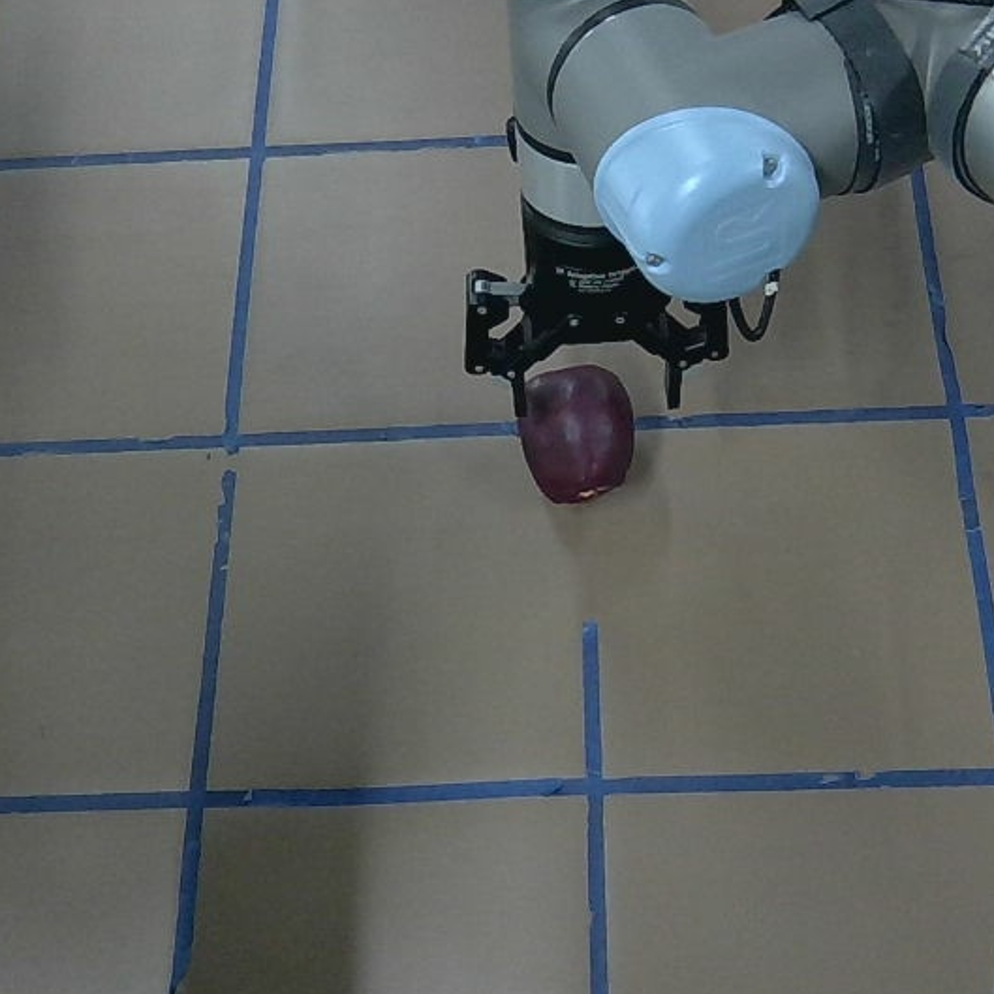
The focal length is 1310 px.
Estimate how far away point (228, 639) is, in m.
0.836
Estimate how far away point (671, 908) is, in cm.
75.3
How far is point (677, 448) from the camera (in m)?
0.871
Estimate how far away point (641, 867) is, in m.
0.768
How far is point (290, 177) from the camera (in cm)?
98.6
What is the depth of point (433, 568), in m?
0.849
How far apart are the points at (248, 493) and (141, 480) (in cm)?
7.9
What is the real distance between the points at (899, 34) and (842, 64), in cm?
2.6
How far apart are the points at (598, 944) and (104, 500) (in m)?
0.431
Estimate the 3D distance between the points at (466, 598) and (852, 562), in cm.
24.7
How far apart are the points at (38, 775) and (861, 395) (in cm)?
57.8
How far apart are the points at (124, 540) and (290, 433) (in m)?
0.129
